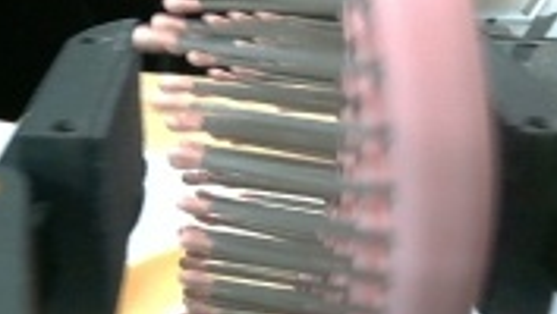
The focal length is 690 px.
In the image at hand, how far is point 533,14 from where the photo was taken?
1744 mm

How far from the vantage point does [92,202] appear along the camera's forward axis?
81 millimetres

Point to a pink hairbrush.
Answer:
(407, 29)

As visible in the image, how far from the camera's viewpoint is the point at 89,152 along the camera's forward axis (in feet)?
0.26

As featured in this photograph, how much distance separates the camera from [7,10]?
120.0 centimetres
